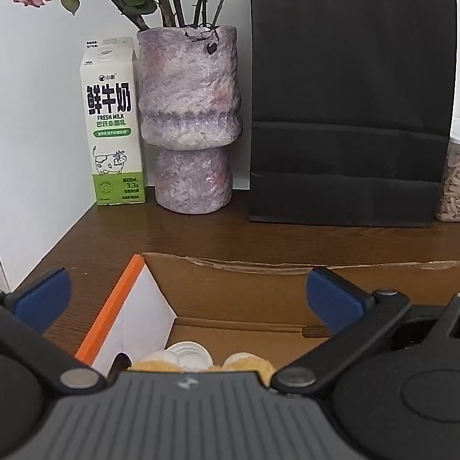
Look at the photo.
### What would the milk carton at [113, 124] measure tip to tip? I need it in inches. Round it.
9 inches

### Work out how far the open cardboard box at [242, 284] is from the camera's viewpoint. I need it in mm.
279 millimetres

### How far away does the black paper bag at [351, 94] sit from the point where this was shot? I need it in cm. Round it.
40 centimetres

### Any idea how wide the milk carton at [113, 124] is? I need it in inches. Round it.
3 inches

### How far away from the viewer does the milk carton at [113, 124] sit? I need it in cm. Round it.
49 centimetres

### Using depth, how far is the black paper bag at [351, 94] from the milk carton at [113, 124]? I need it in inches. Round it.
12 inches

